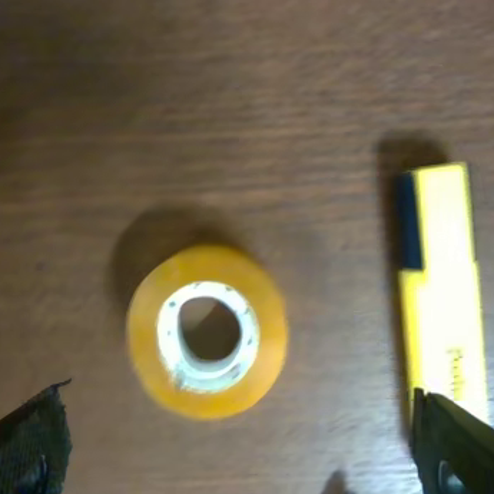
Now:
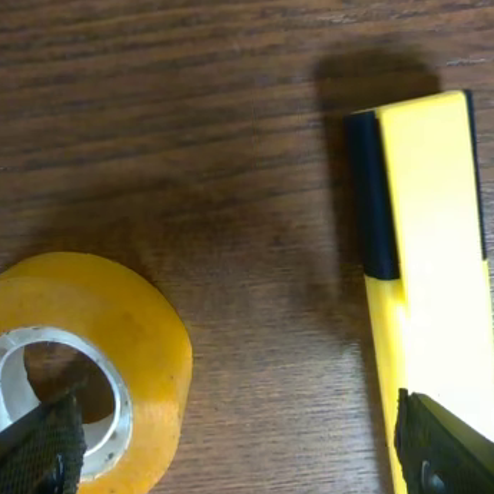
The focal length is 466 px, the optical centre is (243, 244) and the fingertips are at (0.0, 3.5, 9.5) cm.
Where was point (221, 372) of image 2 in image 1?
[302, 334]
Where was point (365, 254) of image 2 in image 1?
[402, 256]
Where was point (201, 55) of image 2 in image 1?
[309, 134]
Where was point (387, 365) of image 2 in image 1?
[412, 334]
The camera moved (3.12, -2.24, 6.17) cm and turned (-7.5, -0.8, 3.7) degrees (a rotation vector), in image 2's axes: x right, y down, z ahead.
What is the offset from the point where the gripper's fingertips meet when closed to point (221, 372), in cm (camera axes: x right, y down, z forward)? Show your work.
Match in image 1: (302, 334)
Lens distortion: small
Without the rotation = (302, 334) rotated by (7.5, 0.8, -3.7) degrees = (311, 268)
Disparity in y = 268 − 372 = -104 px
Pixels from centre = 268 − 244 = 24 px
Depth = (focal length × move down − pixels from centre × move ahead) / disparity = (466 × (-2.24) − 24 × 6.17) / (-104) = (-1043.84 − 148.08) / (-104) = -1191.92 / (-104) = 11.5 cm
Right of the camera = (x − centre x) × depth / focal length = (221 − 243) × 11.5 / 466 = -0.5 cm
Down from the camera = (y − centre y) × depth / focal length = (372 − 244) × 11.5 / 466 = 3.2 cm
From the fingertips = (right, down, depth) − fingertips = (-0.5, 3.2, 11.5) − (0.0, 3.5, 9.5) = (-0.5, -0.3, 2.0) cm
Would the fingertips close on that exact spot? no
